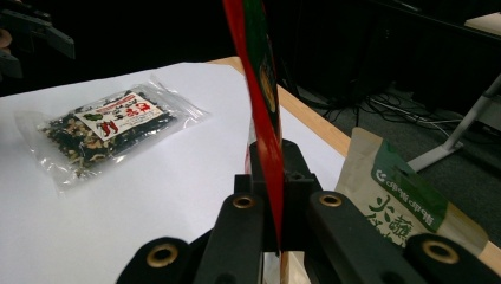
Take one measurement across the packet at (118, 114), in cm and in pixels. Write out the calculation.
Real span ≈ 27.3 cm
Edge pixels: (34, 153), (172, 90)
Apparent span = √((172 − 34)² + (153 − 90)²) = 152 px
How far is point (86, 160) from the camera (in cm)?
39.3
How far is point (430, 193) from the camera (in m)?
0.193
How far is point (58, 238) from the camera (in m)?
0.317
